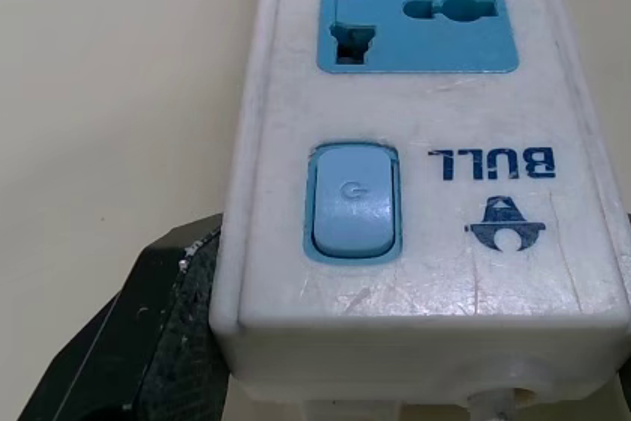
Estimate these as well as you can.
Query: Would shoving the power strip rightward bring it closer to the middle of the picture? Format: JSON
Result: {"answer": "no"}
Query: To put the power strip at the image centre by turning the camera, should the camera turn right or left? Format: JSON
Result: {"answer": "right"}
